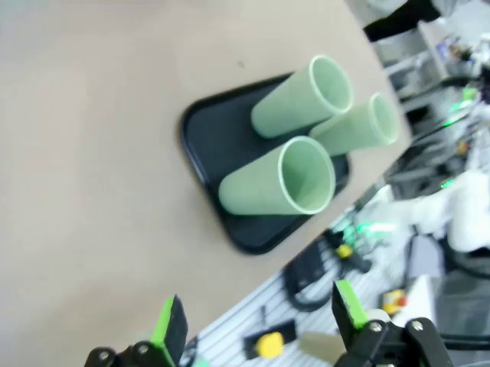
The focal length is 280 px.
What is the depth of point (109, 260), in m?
0.325
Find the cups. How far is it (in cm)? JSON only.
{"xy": [279, 184], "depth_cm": 28.0}
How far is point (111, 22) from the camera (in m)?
0.357
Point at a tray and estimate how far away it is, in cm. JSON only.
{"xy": [203, 126], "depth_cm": 41.9}
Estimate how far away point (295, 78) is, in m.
0.365
